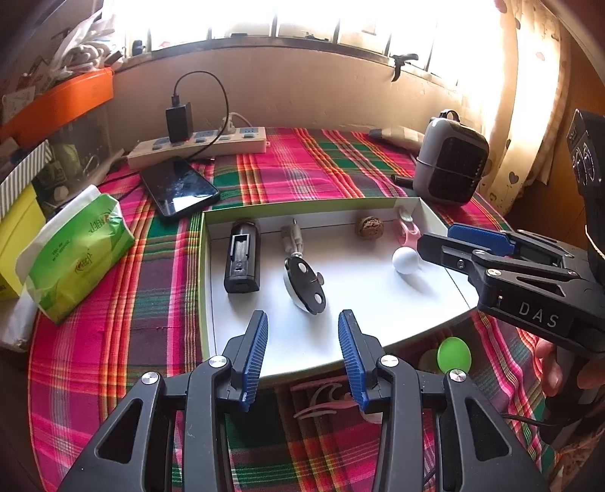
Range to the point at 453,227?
roughly 162 mm

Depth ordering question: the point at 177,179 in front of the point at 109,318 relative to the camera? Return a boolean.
false

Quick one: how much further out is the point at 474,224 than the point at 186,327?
roughly 146 mm

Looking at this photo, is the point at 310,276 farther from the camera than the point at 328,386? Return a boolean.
true

